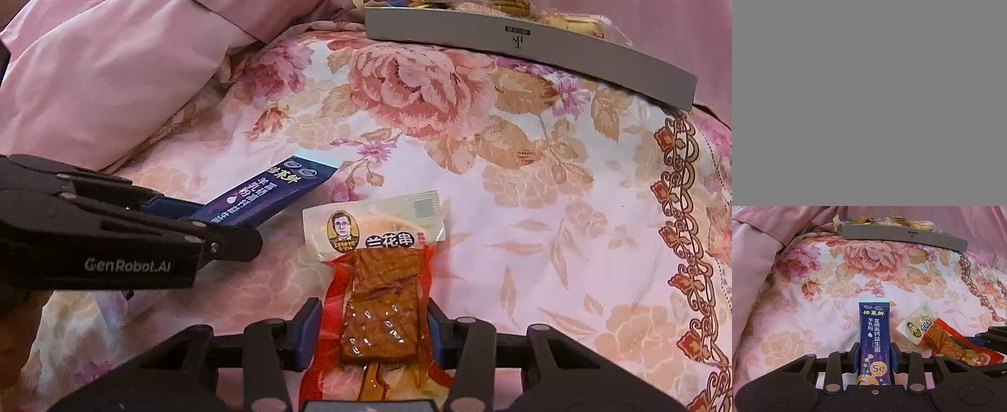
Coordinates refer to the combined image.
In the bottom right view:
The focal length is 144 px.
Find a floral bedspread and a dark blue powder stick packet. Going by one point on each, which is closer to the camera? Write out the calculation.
Floral bedspread: at (873, 266), depth ≈ 29.5 cm
Dark blue powder stick packet: at (874, 333), depth ≈ 14.8 cm
Compare the depths: 14.8 < 29.5
Closer to the camera: dark blue powder stick packet
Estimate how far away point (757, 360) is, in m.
0.125
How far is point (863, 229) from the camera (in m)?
0.281
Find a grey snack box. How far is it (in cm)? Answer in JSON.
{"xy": [904, 235], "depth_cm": 29.6}
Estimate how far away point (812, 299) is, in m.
0.235
